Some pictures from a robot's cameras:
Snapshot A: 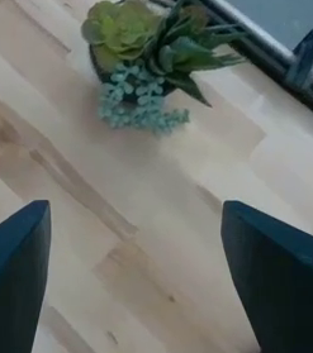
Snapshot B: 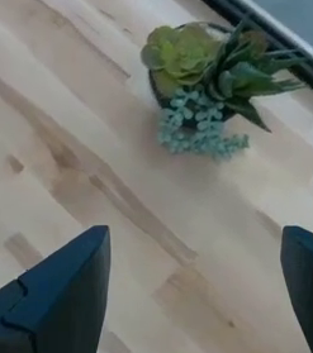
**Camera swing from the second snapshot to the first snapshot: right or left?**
right

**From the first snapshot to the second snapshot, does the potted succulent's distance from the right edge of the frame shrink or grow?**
shrink

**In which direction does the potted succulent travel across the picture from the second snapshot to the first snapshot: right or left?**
left

